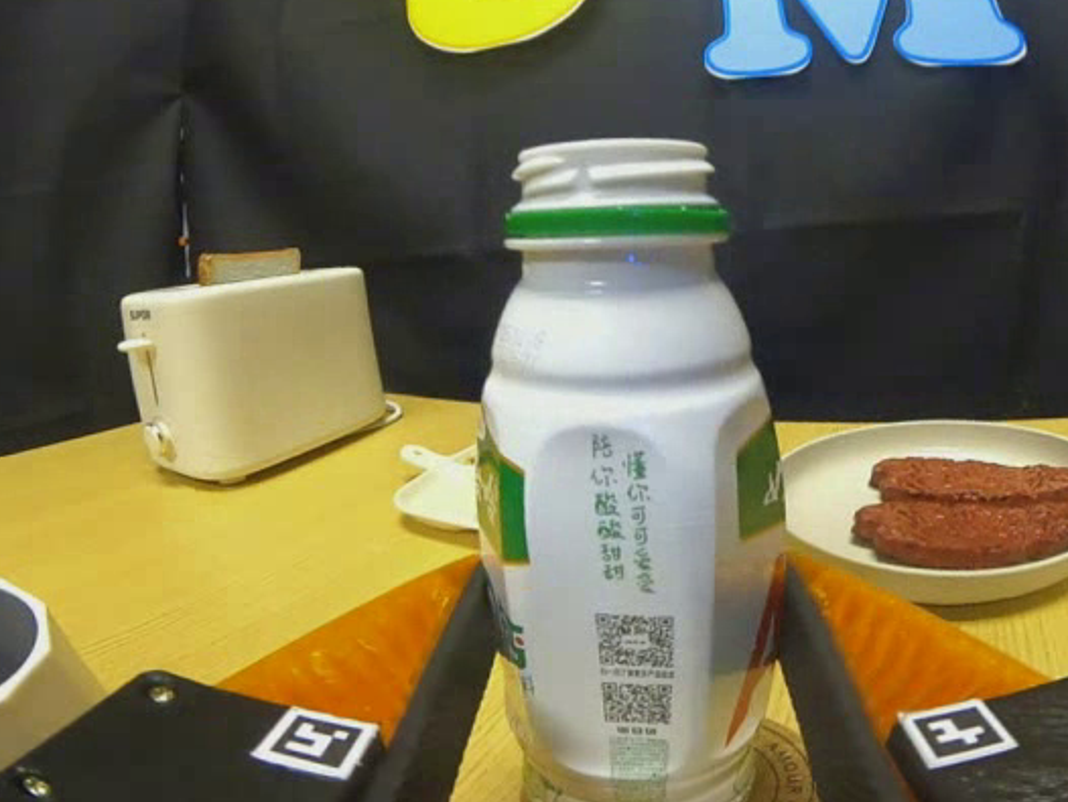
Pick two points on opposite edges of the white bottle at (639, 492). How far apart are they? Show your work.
Real span: about 4.9 cm
Edge pixels: (479, 503), (781, 484)
Span in pixels = sqrt((781 - 479)^2 + (503 - 484)^2) = 303 px
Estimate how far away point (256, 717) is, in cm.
6.1
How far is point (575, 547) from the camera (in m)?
0.09
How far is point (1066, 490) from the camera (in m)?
0.27
